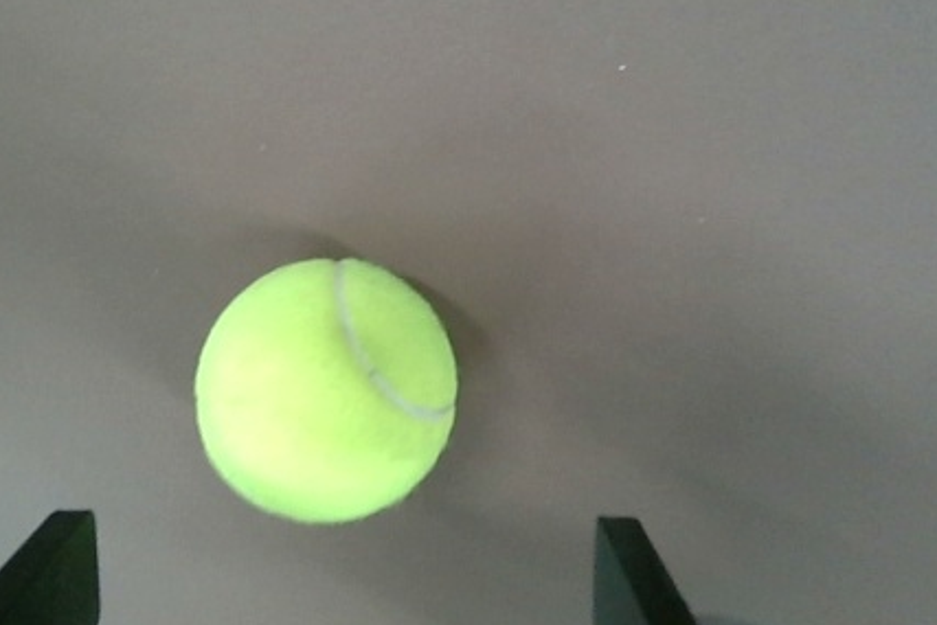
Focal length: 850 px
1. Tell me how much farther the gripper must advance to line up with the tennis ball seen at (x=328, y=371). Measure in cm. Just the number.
2.4
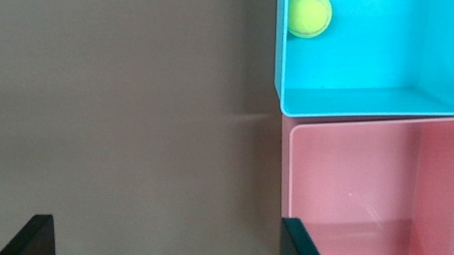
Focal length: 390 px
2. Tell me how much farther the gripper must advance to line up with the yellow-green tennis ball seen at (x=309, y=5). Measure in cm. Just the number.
38.1
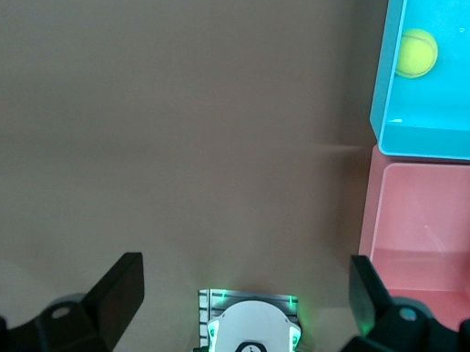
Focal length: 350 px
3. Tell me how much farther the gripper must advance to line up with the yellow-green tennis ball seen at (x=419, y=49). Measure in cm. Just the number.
33.5
